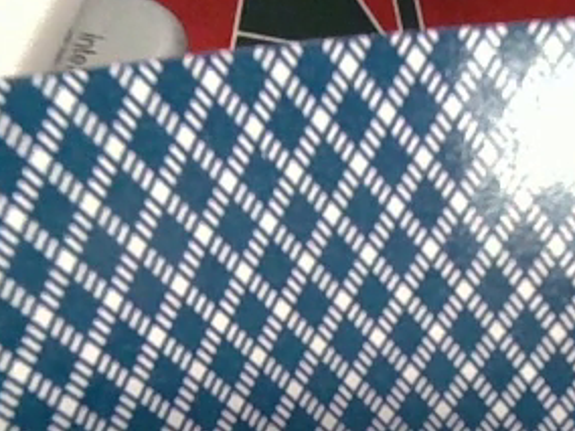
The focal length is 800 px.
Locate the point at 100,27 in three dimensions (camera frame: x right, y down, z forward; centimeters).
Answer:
(-1.8, -1.8, 8.2)

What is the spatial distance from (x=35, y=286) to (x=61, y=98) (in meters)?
0.013

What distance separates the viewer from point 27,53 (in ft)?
0.253

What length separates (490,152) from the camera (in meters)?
0.050

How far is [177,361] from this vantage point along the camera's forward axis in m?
0.056

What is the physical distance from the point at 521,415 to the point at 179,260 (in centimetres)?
2.6

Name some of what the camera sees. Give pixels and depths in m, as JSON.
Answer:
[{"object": "held card", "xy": [412, 397], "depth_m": 0.054}]

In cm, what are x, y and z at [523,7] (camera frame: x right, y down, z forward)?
(5.6, -4.9, 18.9)

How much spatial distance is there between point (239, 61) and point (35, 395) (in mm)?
27

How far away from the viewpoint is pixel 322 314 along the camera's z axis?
5.4 cm

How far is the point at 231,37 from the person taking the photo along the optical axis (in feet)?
0.653

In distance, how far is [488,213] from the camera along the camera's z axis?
5.1 cm

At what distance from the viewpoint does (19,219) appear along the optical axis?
0.054 metres

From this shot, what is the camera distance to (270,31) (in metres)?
0.198
